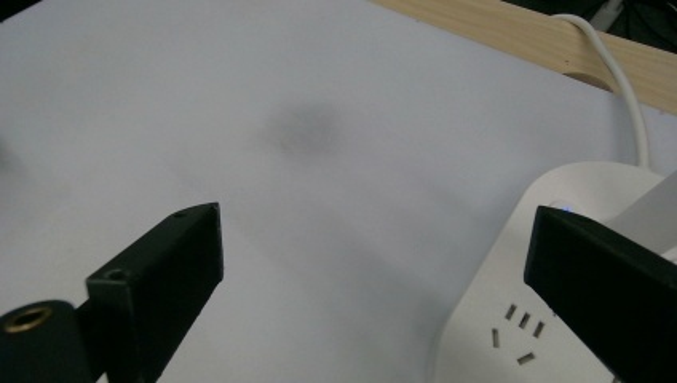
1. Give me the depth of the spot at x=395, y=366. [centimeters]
18.2 centimeters
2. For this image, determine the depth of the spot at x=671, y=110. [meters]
0.260 meters
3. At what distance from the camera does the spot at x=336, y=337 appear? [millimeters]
193 millimeters
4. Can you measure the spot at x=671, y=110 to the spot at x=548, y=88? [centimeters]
9.0 centimeters
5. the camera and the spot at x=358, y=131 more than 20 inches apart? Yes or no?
No
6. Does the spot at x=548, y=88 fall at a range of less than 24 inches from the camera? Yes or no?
Yes
